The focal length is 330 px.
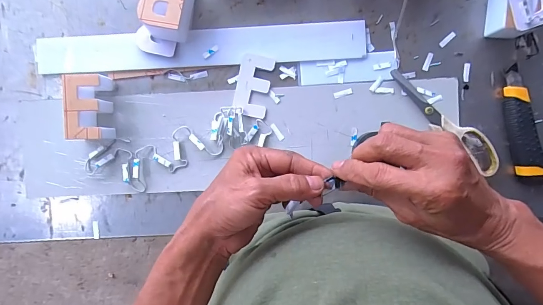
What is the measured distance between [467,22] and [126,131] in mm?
496

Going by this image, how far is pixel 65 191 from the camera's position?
469 millimetres

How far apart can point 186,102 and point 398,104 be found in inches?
11.51

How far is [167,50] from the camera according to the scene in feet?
1.475

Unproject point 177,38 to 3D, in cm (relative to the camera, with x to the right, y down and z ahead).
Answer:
(-12.9, -15.6, 45.2)

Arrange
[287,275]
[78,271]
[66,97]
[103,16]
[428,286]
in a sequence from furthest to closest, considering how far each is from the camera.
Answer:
[78,271]
[103,16]
[66,97]
[287,275]
[428,286]

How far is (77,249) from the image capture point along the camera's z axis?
1.259 meters

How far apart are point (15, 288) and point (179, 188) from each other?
125.4 cm

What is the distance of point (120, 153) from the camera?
46.2cm

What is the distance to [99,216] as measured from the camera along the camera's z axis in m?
0.470

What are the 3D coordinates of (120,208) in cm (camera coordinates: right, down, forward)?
(-21.6, 8.0, 46.9)

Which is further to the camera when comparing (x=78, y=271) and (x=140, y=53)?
(x=78, y=271)

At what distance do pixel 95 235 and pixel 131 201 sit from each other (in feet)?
0.228

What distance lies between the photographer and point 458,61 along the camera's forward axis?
17.84 inches

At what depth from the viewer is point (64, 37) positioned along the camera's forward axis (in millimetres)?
457

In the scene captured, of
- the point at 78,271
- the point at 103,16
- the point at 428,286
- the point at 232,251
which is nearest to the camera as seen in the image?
the point at 428,286

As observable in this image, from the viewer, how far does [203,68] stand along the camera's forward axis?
459 millimetres

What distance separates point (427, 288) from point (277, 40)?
1.144ft

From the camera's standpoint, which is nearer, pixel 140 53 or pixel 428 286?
pixel 428 286

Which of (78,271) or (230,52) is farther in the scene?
(78,271)

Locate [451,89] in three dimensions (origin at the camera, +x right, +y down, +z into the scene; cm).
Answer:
(24.8, -8.7, 45.2)

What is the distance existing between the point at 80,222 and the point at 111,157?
0.108 metres

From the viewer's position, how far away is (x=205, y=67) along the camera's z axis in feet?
1.498
